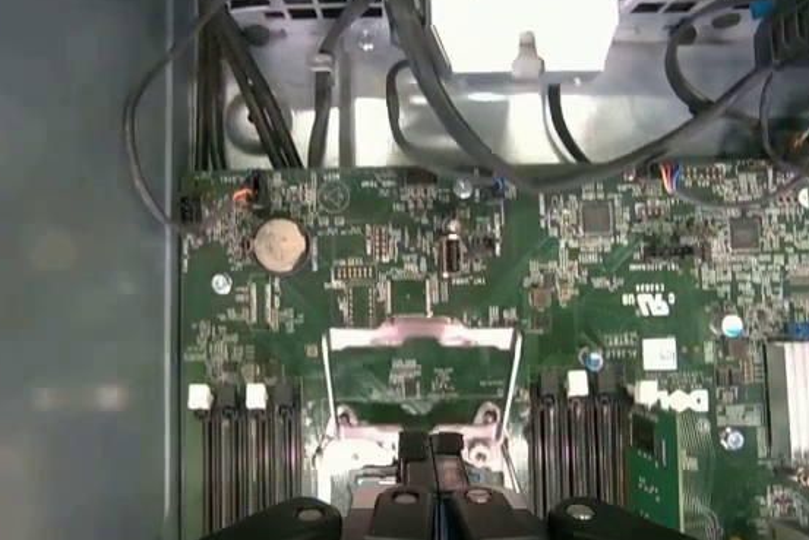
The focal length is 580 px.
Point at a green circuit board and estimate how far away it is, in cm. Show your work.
Location: (370, 303)
Edge pixels: (182, 353), (766, 367)
Apparent span = √((766 − 182)² + (367 − 353)²) = 584 px
Real span ≈ 22.5 cm
Distance = focal length × real span / apparent span = 580 × 22.5 / 584 = 22.3 cm
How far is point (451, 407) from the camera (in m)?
0.222
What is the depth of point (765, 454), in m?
0.220
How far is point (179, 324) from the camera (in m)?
0.225
